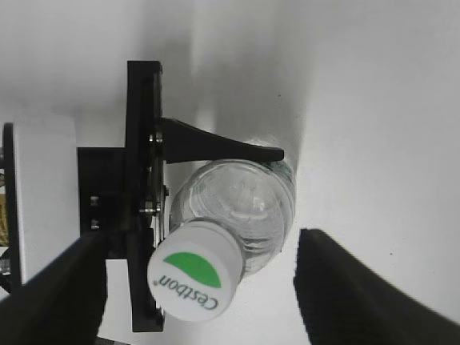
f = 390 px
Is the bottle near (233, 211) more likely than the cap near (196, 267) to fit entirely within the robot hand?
no

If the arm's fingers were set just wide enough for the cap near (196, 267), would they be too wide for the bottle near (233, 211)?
no

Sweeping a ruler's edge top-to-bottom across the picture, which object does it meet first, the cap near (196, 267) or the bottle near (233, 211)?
the bottle

